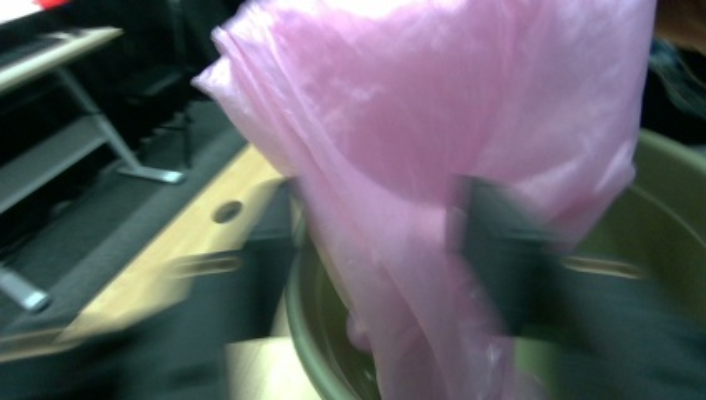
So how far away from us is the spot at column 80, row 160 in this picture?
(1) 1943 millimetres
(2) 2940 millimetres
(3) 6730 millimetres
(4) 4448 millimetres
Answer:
(1) 1943 millimetres
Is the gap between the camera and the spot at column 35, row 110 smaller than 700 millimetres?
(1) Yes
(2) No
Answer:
(2) No
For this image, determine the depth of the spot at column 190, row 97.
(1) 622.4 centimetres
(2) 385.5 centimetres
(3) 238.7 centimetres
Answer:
(3) 238.7 centimetres
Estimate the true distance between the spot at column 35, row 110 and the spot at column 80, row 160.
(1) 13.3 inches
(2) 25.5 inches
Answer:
(1) 13.3 inches
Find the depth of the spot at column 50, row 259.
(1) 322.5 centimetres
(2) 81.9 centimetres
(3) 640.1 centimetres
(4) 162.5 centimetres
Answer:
(4) 162.5 centimetres
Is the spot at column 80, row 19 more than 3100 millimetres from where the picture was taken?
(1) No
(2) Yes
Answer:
(1) No
